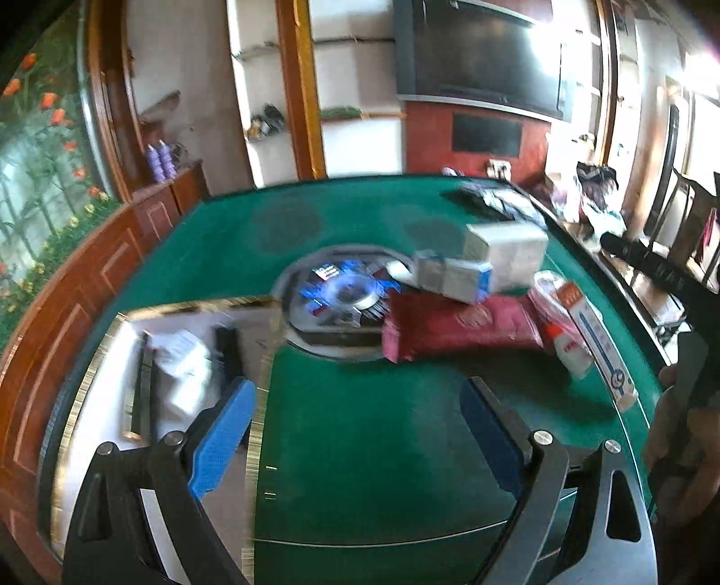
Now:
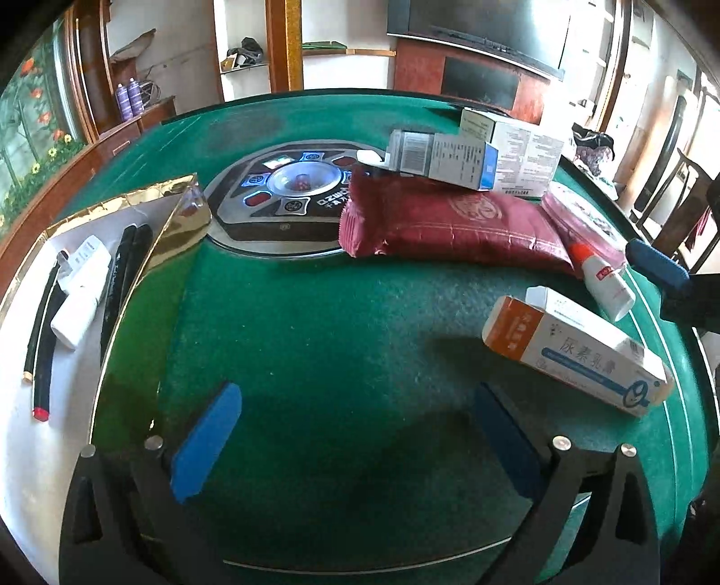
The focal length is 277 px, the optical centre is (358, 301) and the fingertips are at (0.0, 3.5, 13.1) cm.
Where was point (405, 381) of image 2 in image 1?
[434, 447]
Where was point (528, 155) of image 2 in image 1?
[517, 259]
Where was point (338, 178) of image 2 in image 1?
[377, 291]
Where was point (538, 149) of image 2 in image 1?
[525, 252]
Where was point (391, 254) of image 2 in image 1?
[418, 358]
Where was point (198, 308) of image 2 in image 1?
[292, 401]
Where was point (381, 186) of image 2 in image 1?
[409, 305]
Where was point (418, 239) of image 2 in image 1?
[434, 348]
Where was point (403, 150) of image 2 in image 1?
[424, 272]
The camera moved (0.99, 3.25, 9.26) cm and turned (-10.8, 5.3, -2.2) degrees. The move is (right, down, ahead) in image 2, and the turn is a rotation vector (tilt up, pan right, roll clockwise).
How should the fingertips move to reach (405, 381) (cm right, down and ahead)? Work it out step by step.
Same point in image 1: (434, 447)
Lens distortion: too large to triangulate
Estimated depth: about 11.9 cm
Right of the camera: about 2.1 cm
Down from the camera: about 3.6 cm
Offset = (right, down, depth) - fingertips = (2.1, 3.6, 11.9) - (0.0, 3.5, 13.1) = (2.1, 0.1, -1.2) cm
Would the fingertips close on that exact spot? maybe
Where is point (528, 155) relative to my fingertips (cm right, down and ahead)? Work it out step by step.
Same point in image 1: (517, 259)
Lens distortion: too large to triangulate
Estimated depth: about 17.8 cm
Right of the camera: about 14.5 cm
Down from the camera: about -12.5 cm
Offset = (right, down, depth) - fingertips = (14.5, -12.5, 17.8) - (0.0, 3.5, 13.1) = (14.5, -16.0, 4.7) cm
Would the fingertips close on that exact spot? no
